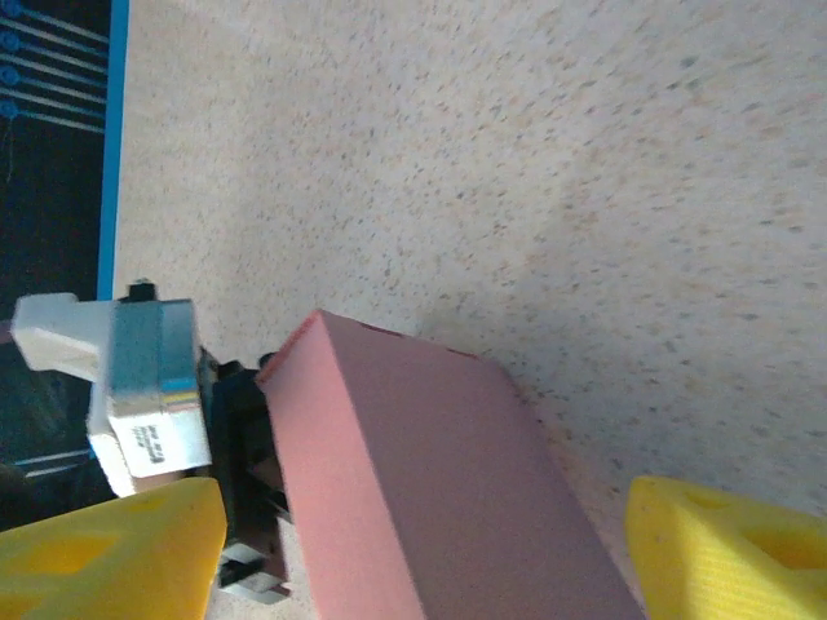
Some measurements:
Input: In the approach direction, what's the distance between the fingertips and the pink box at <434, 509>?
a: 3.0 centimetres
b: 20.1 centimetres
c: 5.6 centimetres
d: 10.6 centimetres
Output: a: 3.0 centimetres
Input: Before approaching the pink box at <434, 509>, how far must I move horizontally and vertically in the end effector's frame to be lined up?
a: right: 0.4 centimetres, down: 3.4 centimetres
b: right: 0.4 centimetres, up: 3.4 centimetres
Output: a: right: 0.4 centimetres, down: 3.4 centimetres
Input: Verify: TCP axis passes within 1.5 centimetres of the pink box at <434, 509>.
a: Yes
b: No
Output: b: No
